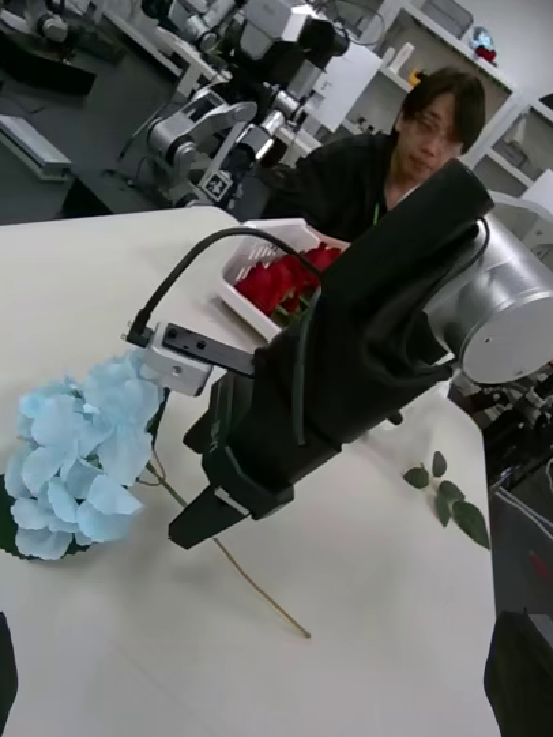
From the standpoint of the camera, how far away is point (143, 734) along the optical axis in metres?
0.305

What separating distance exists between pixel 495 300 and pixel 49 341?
0.403 metres

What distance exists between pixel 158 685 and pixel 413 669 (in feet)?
0.839

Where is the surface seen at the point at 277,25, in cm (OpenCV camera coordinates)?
(0.2, -127.4, 195.4)

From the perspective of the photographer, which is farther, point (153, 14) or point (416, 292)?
point (153, 14)

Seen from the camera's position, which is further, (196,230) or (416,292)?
(196,230)

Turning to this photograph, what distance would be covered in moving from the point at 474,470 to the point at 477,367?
68.4 cm

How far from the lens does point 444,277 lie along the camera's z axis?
0.911ft

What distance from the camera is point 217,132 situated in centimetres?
221.3

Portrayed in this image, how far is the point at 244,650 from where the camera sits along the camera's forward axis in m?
0.388

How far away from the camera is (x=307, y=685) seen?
1.308 ft

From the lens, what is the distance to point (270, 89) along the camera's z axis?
6.989 ft

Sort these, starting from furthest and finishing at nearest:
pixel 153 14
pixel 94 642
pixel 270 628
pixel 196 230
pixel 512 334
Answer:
pixel 153 14 → pixel 196 230 → pixel 270 628 → pixel 94 642 → pixel 512 334

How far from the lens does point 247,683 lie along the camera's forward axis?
1.216ft

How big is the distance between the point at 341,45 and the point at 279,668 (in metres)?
2.234

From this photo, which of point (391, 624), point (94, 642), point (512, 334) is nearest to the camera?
point (512, 334)

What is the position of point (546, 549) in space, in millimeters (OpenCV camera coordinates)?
(1468, 987, 2955)

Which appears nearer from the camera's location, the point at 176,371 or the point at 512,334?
the point at 512,334

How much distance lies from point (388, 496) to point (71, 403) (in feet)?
1.459

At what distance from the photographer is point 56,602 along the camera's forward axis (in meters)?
0.330

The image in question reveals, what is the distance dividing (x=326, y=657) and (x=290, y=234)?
657 mm

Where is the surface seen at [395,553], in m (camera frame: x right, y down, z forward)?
(0.131, 0.204, 0.594)

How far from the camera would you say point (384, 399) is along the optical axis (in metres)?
0.311
